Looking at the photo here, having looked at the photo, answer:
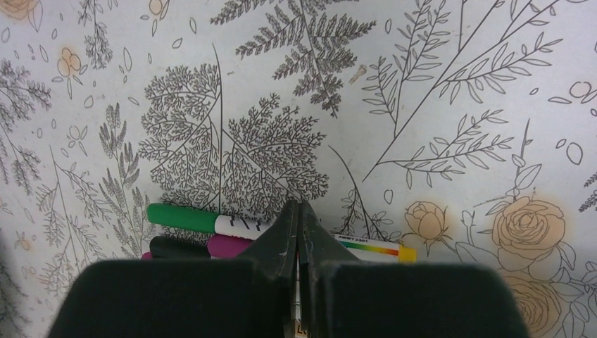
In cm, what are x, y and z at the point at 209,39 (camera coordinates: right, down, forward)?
(-4.3, -6.2, 14.1)

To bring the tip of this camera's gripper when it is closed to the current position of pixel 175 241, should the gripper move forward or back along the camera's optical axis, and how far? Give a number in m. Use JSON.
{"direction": "forward", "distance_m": 0.027}

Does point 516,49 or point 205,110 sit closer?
point 516,49

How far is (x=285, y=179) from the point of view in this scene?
151 millimetres

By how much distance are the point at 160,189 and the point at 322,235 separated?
11.6 centimetres

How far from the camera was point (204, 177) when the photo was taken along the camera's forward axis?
164 millimetres

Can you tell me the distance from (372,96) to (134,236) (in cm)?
16.7

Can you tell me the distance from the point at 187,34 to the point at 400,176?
0.390ft

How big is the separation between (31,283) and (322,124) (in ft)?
0.884

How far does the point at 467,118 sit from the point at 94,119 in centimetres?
19.3

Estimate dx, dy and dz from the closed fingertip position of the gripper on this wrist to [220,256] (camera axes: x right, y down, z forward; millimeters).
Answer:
(-42, 26, 11)

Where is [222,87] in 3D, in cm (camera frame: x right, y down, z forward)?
(-3.8, -4.1, 14.6)

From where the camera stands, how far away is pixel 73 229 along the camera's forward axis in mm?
206

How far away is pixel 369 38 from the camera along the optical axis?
0.122 meters

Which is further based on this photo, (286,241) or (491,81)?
(491,81)

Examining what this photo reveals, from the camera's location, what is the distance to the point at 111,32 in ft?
0.505

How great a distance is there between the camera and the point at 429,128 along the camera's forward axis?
12.6cm

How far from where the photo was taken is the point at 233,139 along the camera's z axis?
15.2 centimetres

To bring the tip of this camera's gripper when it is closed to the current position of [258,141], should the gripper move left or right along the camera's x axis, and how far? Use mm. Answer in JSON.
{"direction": "left", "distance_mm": 20}

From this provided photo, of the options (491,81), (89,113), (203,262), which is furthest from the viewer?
(89,113)

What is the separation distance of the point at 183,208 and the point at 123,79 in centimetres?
7.6

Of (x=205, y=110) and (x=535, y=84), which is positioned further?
(x=205, y=110)

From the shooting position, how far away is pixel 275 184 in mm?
153

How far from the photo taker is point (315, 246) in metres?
0.090

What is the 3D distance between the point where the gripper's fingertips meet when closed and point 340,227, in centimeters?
2.2

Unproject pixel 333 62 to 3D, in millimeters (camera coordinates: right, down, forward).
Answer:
(13, -47, 129)

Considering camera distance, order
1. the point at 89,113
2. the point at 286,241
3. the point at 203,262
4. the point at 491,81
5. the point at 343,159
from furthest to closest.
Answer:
the point at 89,113 > the point at 343,159 > the point at 491,81 > the point at 286,241 > the point at 203,262
